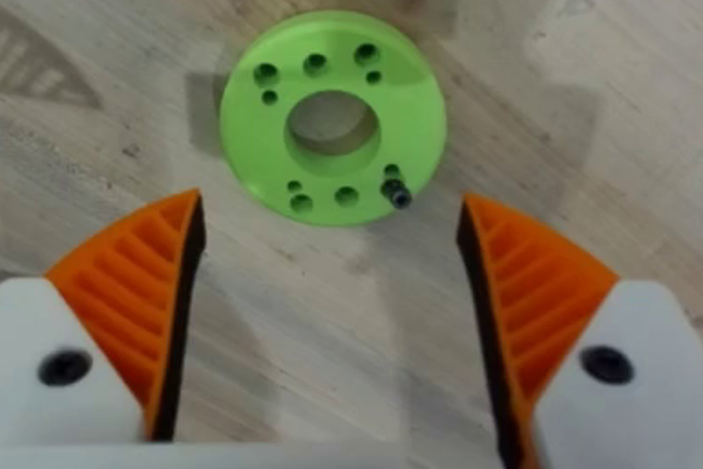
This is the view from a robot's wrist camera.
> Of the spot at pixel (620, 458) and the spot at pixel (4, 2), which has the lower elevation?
the spot at pixel (4, 2)
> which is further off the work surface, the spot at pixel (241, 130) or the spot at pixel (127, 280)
the spot at pixel (127, 280)
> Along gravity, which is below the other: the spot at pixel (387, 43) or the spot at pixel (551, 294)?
the spot at pixel (387, 43)
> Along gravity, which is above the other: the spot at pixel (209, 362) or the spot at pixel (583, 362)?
the spot at pixel (583, 362)
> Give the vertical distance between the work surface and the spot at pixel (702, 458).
19.7 cm
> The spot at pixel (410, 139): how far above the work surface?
1.9 cm
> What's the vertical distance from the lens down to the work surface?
25.2 cm
